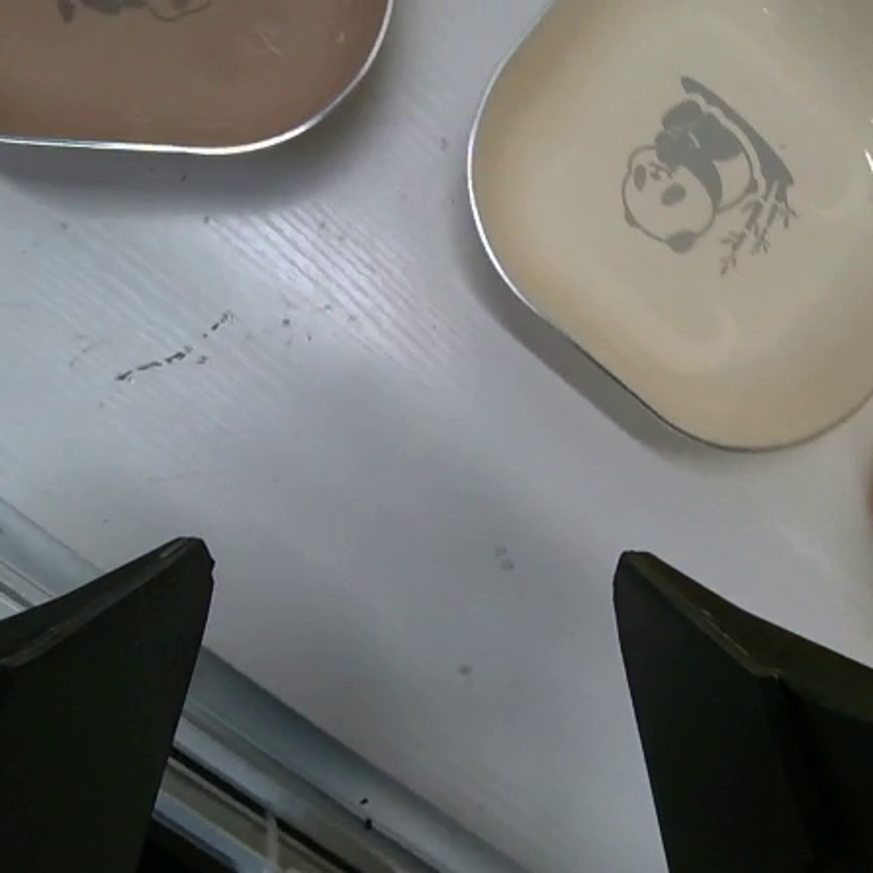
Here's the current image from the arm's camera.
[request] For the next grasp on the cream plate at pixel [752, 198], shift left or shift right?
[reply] Right
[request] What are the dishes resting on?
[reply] A scuffed white surface
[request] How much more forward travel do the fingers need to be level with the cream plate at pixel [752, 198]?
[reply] 147 mm
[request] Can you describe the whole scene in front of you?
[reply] You are looking down at a pale, scuffed surface with a brown dish at the upper left and a cream one at the upper right, both only partly in view. Your two dark gripper fingers reach in from the lower corners with nothing between them. A grey, track-like edge runs diagonally across the lower left.
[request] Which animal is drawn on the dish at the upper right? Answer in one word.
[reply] Panda
